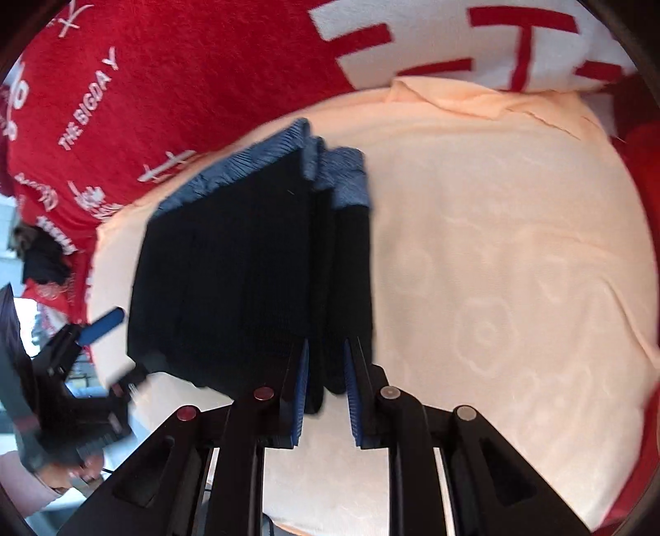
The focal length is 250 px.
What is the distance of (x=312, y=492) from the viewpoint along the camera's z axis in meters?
0.172

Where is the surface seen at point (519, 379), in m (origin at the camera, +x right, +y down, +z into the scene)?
(0.132, 0.067, 0.123)

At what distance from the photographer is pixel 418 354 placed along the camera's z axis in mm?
158

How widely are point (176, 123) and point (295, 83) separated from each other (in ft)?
0.484

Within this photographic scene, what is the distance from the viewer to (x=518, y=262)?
13.7 centimetres

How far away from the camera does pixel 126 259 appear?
39.1 cm

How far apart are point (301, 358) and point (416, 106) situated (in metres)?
0.225

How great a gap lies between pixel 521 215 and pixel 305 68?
21.4 cm

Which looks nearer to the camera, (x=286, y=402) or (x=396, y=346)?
(x=286, y=402)

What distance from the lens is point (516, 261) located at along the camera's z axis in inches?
5.42

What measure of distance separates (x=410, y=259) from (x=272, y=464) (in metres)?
0.224

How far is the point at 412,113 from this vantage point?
0.589 feet

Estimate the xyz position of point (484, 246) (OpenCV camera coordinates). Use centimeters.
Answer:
(11.1, -2.4, 14.9)

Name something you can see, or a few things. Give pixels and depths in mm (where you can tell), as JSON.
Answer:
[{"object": "waistband", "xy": [256, 165]}, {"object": "red blanket", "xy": [186, 62]}, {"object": "peach towel", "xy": [516, 268], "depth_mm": 137}]

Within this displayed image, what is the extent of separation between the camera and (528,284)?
13.2cm

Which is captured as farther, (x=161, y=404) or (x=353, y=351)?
(x=161, y=404)

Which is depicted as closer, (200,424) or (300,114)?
(200,424)

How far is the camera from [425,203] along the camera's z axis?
17.1 cm
